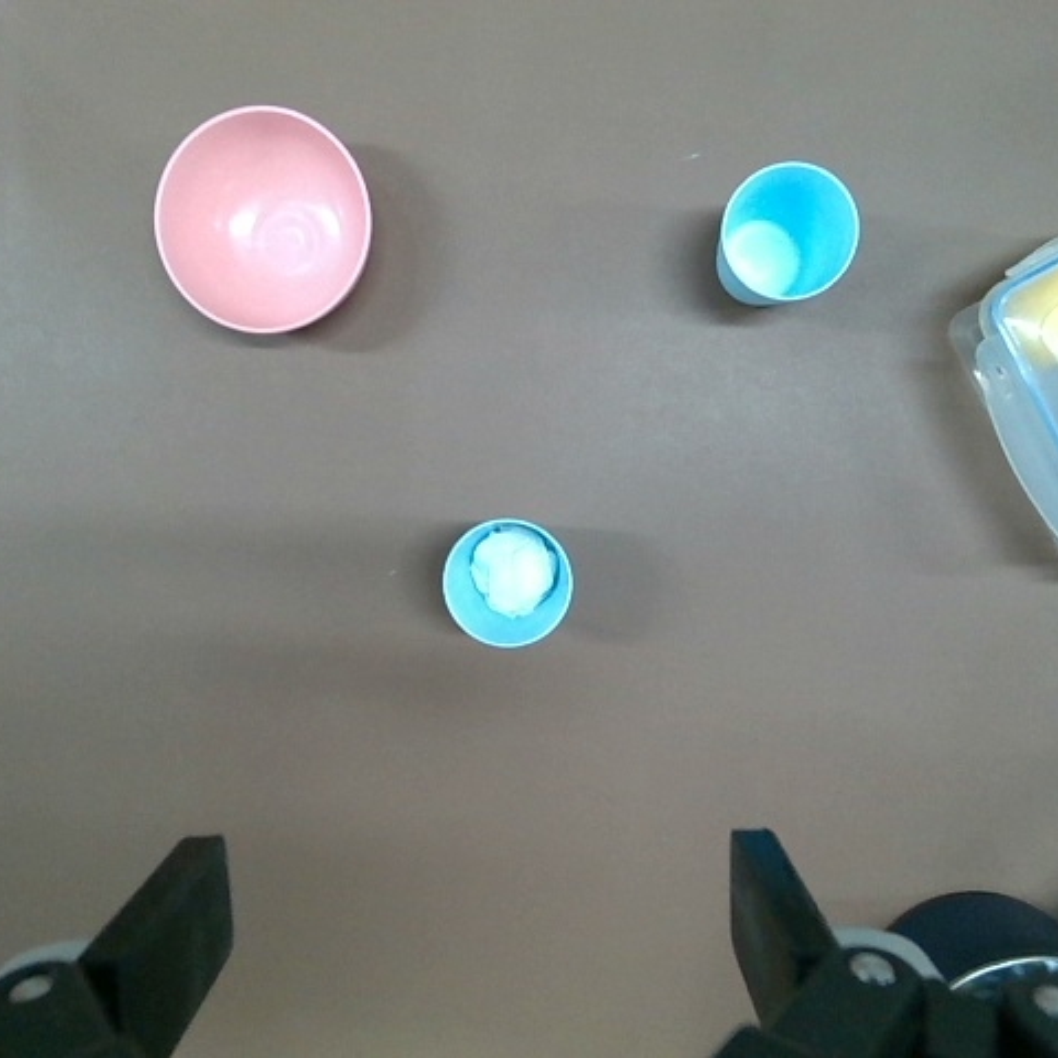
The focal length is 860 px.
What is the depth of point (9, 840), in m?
0.618
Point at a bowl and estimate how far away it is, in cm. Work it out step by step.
Position in the image: (261, 192)
Endpoints: (263, 106), (263, 331)
Apparent size = 331 - 106 = 225 px
True size: about 13.5 cm
Depth = focal length * true size / apparent size = 860 * 13.5 / 225 = 51.6 cm
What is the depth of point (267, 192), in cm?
55.1
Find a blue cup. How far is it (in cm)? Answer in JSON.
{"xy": [790, 230], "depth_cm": 54.5}
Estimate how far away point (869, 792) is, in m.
0.589
